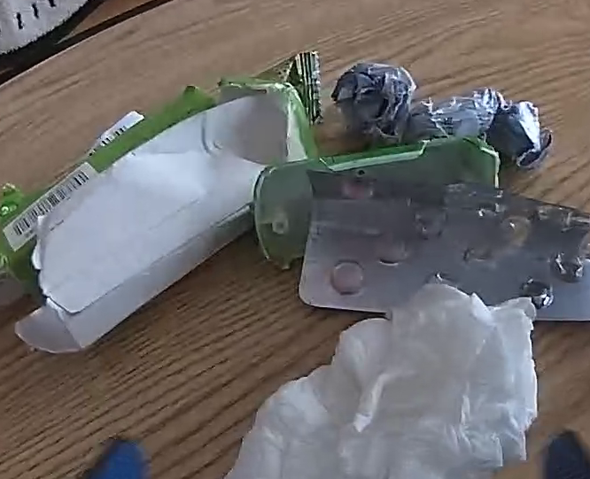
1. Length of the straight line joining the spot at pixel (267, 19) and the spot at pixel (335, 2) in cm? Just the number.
4.5
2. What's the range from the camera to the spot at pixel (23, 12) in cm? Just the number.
73.7
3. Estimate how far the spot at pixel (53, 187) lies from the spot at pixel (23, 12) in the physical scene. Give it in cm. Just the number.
73.8
